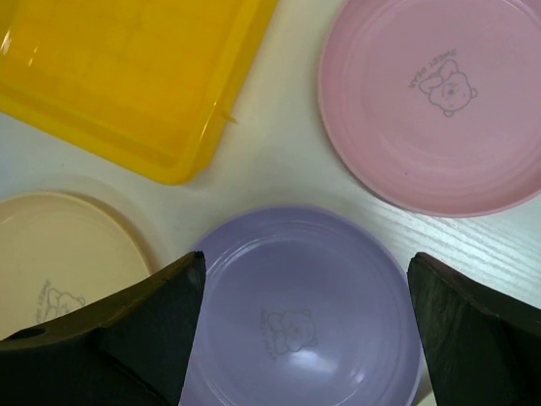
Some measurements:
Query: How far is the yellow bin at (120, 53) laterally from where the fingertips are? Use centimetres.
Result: Maybe 15.9 centimeters left.
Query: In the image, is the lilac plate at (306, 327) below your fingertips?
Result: Yes.
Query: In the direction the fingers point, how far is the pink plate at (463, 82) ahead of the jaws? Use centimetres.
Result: About 17.9 centimeters, forward only.
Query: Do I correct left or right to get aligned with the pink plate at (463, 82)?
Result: Looks like right.
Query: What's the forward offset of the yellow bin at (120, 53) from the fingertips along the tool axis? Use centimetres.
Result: 23.0 centimeters ahead.
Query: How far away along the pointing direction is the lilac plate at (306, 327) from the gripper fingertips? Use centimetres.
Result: Around 4.4 centimeters forward.
